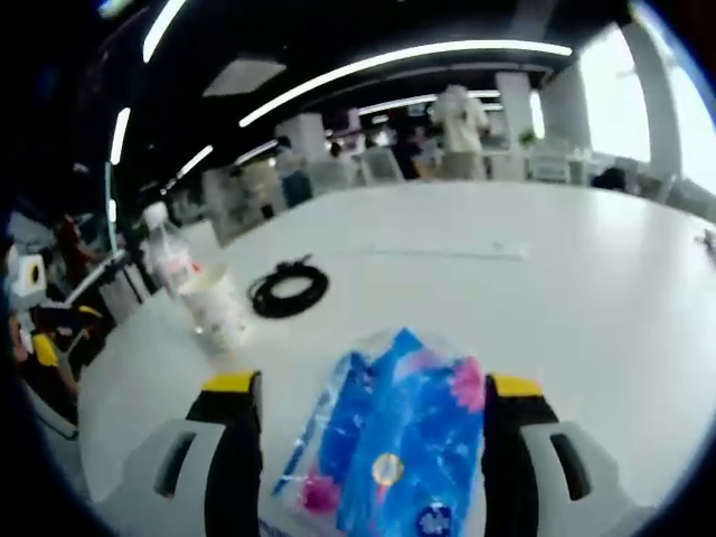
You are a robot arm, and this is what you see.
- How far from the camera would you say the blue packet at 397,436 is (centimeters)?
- ~10.4 cm.
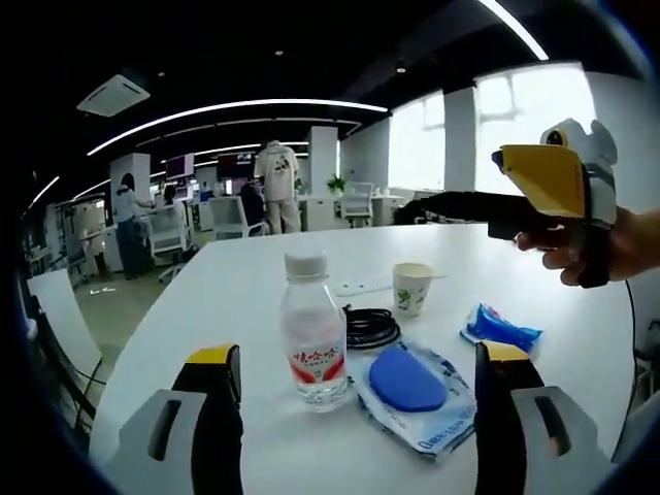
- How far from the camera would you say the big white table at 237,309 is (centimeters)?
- ~37.3 cm.
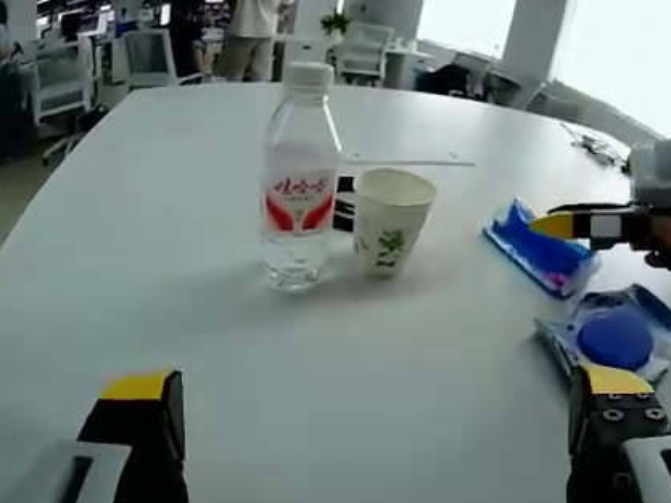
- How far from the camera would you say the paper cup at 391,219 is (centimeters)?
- ~26.3 cm.
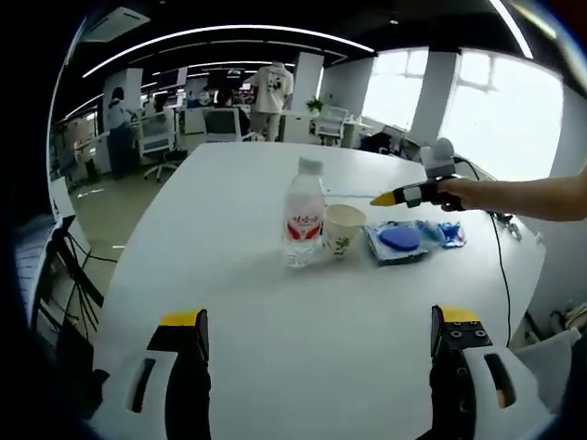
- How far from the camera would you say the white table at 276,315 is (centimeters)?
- ~24.1 cm.
